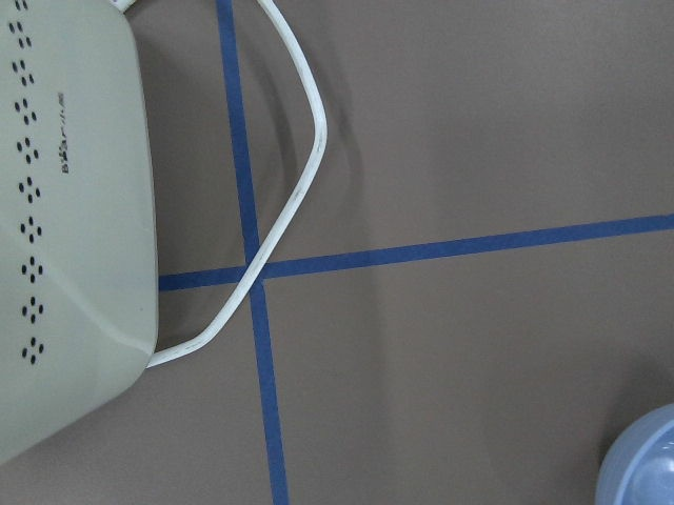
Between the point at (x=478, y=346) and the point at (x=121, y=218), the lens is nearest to the point at (x=121, y=218).
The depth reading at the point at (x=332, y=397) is 306 mm.
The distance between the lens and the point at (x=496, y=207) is 315 mm.
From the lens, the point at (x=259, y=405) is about 304 mm away.
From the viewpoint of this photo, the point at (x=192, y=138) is 310 mm away.
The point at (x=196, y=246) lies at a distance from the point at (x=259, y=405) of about 107 mm.
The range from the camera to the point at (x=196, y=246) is 307 mm.
